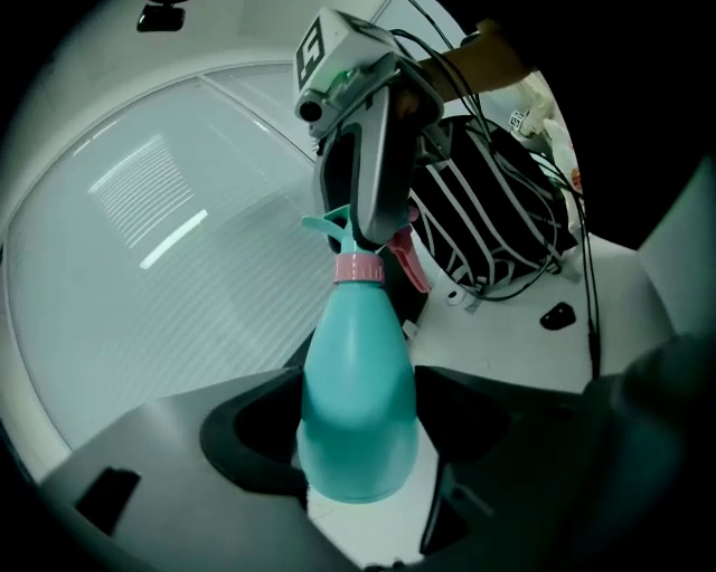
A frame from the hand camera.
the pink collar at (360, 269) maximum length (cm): 2.5
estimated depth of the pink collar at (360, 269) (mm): 86
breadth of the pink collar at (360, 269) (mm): 15
